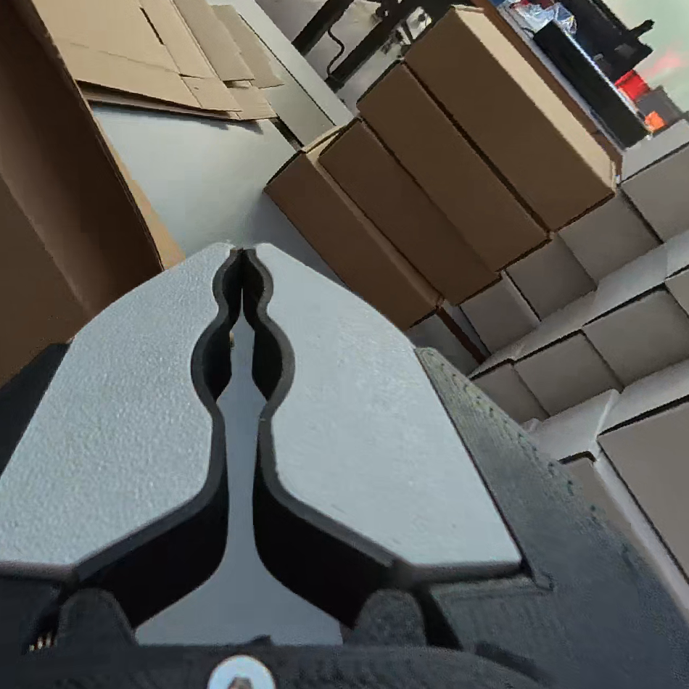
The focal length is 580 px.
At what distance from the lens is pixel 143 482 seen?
71 millimetres

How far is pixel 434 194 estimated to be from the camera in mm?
405

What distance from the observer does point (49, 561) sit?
6.2 centimetres

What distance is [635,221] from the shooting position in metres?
0.482

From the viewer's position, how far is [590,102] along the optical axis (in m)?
1.711

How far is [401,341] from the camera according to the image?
0.100 meters

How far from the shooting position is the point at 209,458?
7.6 cm

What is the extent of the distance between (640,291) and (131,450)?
0.388 meters

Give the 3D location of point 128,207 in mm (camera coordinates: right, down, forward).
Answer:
(-60, -38, 149)

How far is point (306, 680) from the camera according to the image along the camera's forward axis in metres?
0.054

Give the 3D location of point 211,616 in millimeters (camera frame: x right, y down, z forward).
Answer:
(-56, 106, 238)

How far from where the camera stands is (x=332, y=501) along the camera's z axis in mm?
74

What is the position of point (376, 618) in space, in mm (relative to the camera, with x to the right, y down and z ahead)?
(2, 27, 63)
